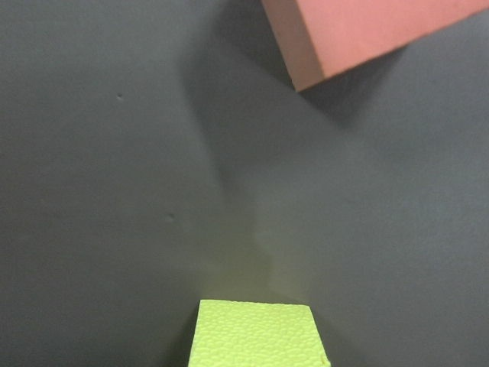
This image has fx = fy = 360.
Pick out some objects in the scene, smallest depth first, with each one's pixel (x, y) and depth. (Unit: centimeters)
- red block: [318, 40]; 11.0 cm
- lime green textured block: [228, 333]; 16.4 cm

